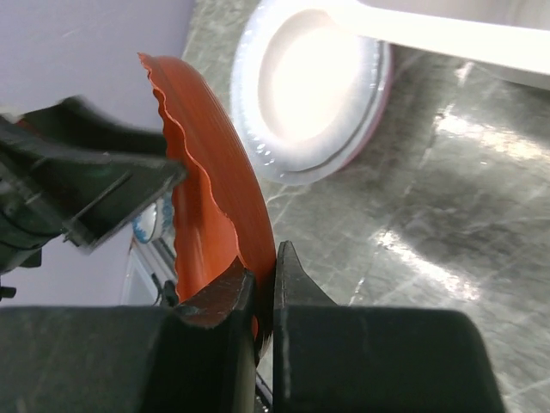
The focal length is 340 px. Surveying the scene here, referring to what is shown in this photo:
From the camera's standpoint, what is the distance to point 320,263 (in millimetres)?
378

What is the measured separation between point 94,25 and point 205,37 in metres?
0.181

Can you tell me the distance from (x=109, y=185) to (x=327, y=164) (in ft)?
0.588

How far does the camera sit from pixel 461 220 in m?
0.271

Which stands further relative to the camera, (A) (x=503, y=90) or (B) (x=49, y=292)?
(B) (x=49, y=292)

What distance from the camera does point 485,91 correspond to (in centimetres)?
25.9

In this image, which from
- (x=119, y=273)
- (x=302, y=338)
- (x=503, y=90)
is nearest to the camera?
(x=302, y=338)

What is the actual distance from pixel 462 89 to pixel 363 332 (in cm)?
29.5

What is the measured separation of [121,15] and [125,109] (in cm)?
15.8

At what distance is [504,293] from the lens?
249mm

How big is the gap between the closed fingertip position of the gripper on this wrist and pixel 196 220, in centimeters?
10.3

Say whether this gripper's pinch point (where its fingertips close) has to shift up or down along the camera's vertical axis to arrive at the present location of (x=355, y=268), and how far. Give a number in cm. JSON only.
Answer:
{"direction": "down", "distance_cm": 4.7}

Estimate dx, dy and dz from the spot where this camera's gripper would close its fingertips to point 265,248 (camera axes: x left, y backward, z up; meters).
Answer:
(0.000, 0.038, 0.004)

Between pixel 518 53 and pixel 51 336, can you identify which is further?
pixel 518 53

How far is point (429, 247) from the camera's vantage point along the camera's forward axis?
290 millimetres

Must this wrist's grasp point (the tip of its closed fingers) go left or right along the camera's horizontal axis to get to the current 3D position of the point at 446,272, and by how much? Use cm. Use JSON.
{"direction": "right", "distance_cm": 14.2}

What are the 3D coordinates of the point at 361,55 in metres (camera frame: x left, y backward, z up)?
(-0.067, -0.280, 0.124)

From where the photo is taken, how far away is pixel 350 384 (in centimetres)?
2.9

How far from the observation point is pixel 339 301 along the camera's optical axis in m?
0.358

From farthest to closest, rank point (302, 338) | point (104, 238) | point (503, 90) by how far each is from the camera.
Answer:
point (503, 90) → point (104, 238) → point (302, 338)

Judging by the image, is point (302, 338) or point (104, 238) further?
point (104, 238)

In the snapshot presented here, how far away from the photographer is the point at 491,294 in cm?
25.4

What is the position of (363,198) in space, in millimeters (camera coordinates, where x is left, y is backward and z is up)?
(-82, -338, 6)

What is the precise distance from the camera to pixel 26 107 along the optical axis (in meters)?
0.542

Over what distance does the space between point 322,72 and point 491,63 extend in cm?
24.5

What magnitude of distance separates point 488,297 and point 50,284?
0.798 meters

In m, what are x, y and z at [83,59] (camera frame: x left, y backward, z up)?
(0.332, -0.560, 0.243)
